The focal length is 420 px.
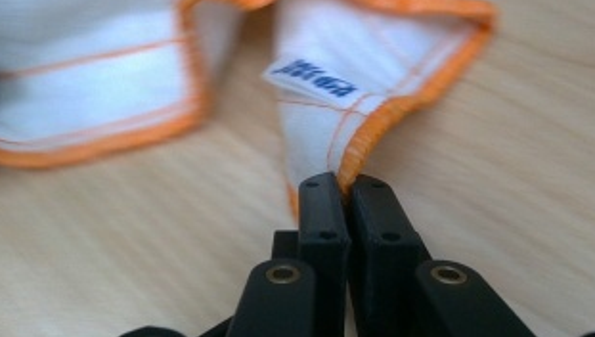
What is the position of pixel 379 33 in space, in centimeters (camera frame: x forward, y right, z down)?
(15.8, 3.1, -5.0)

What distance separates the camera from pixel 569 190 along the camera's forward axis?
127mm

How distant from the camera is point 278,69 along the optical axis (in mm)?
144

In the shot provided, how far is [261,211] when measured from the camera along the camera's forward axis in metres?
0.126

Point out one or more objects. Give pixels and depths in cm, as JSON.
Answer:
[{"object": "cloth", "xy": [374, 58], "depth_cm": 15.1}, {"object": "small blue-printed label", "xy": [312, 79], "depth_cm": 13.9}]

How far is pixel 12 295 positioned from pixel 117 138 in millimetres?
55

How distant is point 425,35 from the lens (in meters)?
0.161

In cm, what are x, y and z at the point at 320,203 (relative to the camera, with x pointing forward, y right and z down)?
(9.0, 0.5, 0.8)

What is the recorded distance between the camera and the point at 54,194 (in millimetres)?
132

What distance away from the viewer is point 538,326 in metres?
0.106

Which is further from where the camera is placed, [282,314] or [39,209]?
[39,209]

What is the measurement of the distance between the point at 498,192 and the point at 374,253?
7.3 centimetres

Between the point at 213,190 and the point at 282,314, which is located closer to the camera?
the point at 282,314

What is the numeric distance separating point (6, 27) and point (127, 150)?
0.231 feet

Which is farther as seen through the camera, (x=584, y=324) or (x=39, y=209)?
(x=39, y=209)

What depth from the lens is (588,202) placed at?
12.5 cm

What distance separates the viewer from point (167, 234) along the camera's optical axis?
12.4cm

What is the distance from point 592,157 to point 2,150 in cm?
19.1
